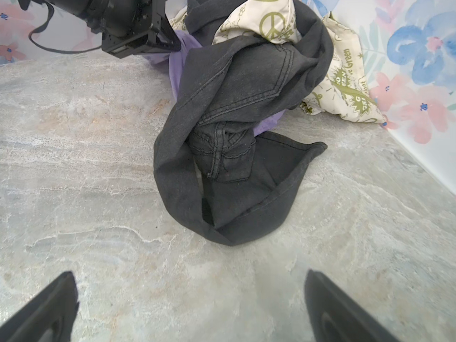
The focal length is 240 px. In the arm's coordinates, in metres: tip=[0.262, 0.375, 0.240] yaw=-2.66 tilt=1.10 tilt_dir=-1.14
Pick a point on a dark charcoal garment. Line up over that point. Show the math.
Dark charcoal garment: pixel (247, 78)
Spot straight below the gripper: (168, 317)
Offset right in the image ~ 0.074 m
Offset up in the image ~ 0.210 m
Image right, in the arm's axes = (cos(yaw), sin(yaw)) = (cos(-2.66), sin(-2.66)) = (-0.886, -0.463)
Image up, in the arm's axes = (-sin(yaw), cos(yaw)) = (0.463, -0.886)
Move = offset right * image right + offset up * image up = 0.074 * (-0.886, -0.463) + 0.210 * (0.463, -0.886) = (0.032, -0.220) m
Goal = tip + move = (0.262, 0.375) + (0.032, -0.220) = (0.294, 0.155) m
Length of the move = sqrt(0.032**2 + (-0.220)**2) = 0.222 m
Lined up before moving (within 0.02 m)? 0.222 >= 0.02, so no
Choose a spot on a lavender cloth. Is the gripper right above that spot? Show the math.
Lavender cloth: pixel (178, 57)
Spot straight below the gripper: (168, 317)
Offset right in the image ~ -0.007 m (measured parallel to the ground, though from here the point appears right of the landing spot)
Offset up in the image ~ 0.319 m
Image right, in the arm's axes = (cos(yaw), sin(yaw)) = (cos(-2.66), sin(-2.66)) = (-0.886, -0.463)
Image up, in the arm's axes = (-sin(yaw), cos(yaw)) = (0.463, -0.886)
Move = offset right * image right + offset up * image up = -0.007 * (-0.886, -0.463) + 0.319 * (0.463, -0.886) = (0.154, -0.279) m
Goal = tip + move = (0.262, 0.375) + (0.154, -0.279) = (0.416, 0.096) m
Length of the move = sqrt(0.154**2 + (-0.279)**2) = 0.319 m
Lined up (within 0.02 m)? 0.319 >= 0.02, so no
